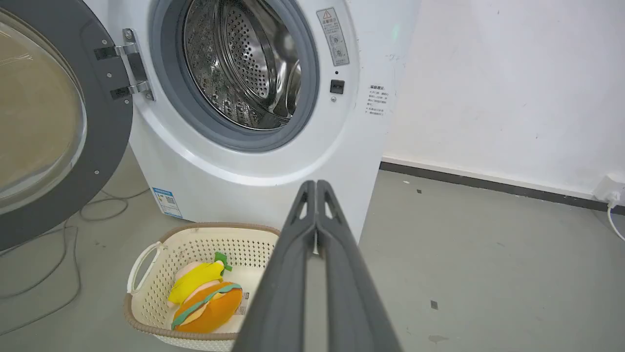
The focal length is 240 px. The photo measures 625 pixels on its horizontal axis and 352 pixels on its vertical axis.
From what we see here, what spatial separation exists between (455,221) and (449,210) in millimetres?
53

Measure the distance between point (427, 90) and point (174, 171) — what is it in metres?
0.816

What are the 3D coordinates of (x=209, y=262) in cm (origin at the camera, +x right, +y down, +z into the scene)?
(-26.3, 22.5, 62.1)

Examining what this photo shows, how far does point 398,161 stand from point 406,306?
0.559 meters

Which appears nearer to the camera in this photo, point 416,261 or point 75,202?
point 75,202

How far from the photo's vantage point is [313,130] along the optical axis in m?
0.459

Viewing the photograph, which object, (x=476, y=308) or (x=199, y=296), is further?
(x=476, y=308)

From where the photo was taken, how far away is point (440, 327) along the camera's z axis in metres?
0.548

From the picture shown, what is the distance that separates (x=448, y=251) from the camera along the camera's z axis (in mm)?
723

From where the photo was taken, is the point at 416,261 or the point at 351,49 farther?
the point at 416,261

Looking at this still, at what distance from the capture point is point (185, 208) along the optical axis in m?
0.692

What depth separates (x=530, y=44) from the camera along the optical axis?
651 mm

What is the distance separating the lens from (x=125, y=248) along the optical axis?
0.683 meters

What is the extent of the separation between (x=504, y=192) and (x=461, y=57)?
59.8 cm

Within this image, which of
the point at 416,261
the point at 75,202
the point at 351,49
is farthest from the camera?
the point at 416,261

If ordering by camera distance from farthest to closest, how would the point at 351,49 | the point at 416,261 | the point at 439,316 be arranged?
the point at 416,261, the point at 439,316, the point at 351,49

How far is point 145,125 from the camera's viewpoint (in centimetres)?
54.6

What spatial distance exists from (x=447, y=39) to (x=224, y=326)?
97.0 cm

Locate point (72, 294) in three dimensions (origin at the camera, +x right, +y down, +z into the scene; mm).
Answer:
(-595, 294, 564)

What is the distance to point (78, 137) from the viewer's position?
16.28 inches

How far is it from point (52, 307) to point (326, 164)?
735 millimetres

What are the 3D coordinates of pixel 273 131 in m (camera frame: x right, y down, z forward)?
(-0.077, -0.093, 0.496)

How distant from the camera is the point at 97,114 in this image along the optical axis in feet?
1.395
